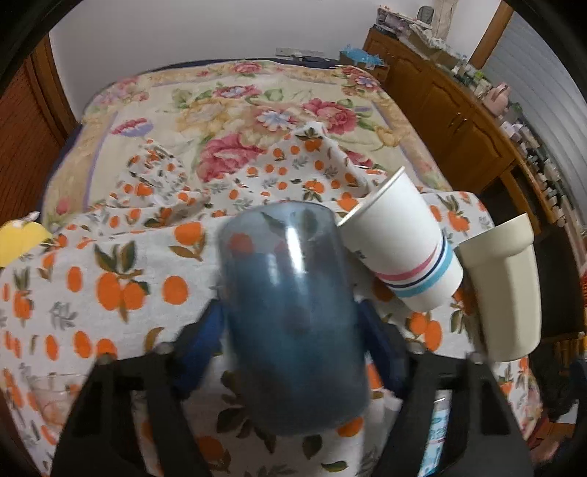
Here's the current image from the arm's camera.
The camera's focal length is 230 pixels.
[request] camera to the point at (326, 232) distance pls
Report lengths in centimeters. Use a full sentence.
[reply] From the viewpoint of this photo, the point at (326, 232) is 10.1 centimeters away.
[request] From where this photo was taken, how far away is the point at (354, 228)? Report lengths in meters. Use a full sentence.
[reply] The point at (354, 228) appears at a camera distance of 0.122 meters.
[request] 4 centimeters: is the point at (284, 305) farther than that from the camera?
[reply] yes
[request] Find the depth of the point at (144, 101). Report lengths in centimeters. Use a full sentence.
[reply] The estimated depth of the point at (144, 101) from the camera is 55.8 centimeters.
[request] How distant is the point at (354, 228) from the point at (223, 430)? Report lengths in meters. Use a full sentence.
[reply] Measured in 3D, the distance from the point at (223, 430) to the point at (354, 228) is 0.151 meters.
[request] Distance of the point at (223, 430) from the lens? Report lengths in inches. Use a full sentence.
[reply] In this image, the depth of the point at (223, 430) is roughly 4.0 inches.
